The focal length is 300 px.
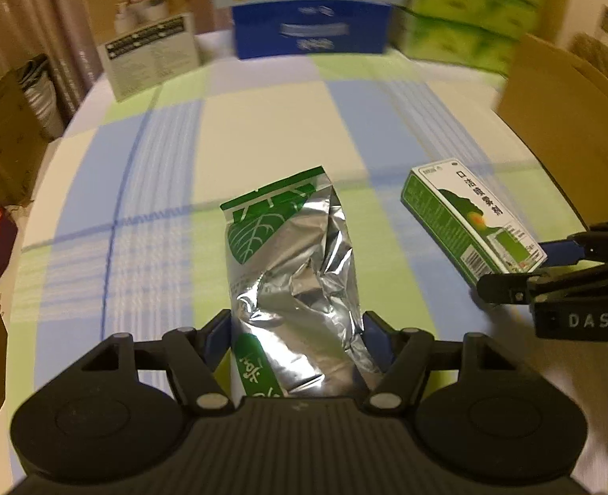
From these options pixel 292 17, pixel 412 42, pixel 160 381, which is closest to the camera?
pixel 160 381

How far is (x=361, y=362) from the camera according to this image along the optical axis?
0.396 ft

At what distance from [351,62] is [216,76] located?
18.9 centimetres

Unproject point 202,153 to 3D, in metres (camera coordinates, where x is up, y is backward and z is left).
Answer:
(0.087, -0.254, 0.094)

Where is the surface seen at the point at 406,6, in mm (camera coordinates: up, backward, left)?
(361, -316, -157)

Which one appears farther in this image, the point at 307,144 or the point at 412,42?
the point at 412,42

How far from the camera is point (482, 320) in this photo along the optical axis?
0.568 feet

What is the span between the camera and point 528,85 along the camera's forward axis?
0.237 metres

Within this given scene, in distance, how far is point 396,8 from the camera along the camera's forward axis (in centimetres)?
34.1

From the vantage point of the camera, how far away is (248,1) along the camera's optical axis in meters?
0.283

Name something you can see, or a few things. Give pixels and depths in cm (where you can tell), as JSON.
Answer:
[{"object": "crumpled foil pouch", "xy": [290, 262], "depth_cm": 13.6}, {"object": "blue milk carton", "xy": [310, 27], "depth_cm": 33.1}, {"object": "table", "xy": [262, 122], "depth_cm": 27.8}, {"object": "white printed box", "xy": [151, 55], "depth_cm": 29.1}, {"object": "brown cardboard box", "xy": [556, 110]}, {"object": "spray box", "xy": [472, 221], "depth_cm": 17.6}]

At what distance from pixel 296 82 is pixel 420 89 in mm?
162

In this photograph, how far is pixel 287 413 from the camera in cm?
5.7

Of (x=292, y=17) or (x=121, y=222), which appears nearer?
(x=121, y=222)

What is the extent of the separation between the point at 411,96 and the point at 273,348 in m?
0.334

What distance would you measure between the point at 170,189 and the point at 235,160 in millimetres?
63

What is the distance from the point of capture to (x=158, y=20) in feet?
0.841

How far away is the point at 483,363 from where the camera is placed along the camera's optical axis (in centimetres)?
7.7
